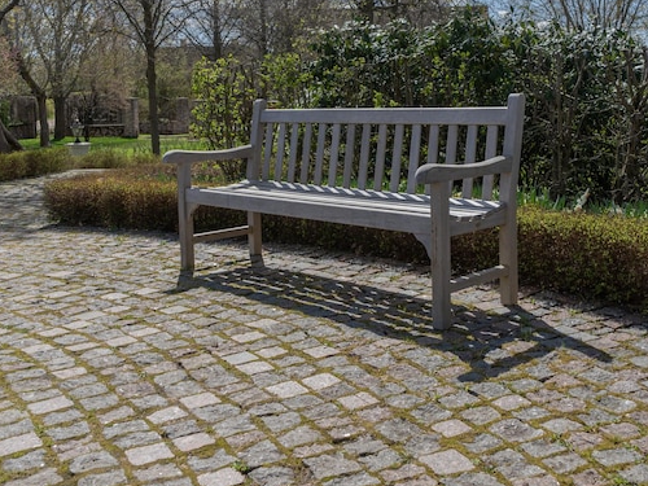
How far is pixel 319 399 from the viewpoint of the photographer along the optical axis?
3419mm

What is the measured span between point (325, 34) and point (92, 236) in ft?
10.8

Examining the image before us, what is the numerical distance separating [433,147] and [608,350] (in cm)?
164

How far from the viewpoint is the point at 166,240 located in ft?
23.7

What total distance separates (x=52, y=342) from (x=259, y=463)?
6.21 feet

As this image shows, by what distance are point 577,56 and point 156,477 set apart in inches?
232

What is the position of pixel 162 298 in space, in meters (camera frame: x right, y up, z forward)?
(-1.02, -0.35, 5.15)

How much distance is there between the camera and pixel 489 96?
306 inches

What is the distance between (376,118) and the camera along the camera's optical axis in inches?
205

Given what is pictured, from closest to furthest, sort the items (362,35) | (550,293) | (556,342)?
(556,342) → (550,293) → (362,35)

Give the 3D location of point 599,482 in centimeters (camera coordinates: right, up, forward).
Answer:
(90, -78, 265)

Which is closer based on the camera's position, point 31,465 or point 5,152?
point 31,465

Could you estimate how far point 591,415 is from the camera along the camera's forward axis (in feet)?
10.4

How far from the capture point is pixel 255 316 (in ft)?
15.3

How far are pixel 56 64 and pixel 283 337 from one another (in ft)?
79.3

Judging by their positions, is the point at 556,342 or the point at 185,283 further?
the point at 185,283

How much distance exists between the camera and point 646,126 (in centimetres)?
700

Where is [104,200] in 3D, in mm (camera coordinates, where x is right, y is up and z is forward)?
(-2175, 424, 8049)

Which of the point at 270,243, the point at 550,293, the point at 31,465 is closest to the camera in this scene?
the point at 31,465

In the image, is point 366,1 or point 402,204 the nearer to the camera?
point 402,204

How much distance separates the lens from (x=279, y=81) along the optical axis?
913 cm

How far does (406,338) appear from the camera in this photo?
4.17 metres

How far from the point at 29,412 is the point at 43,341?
102cm
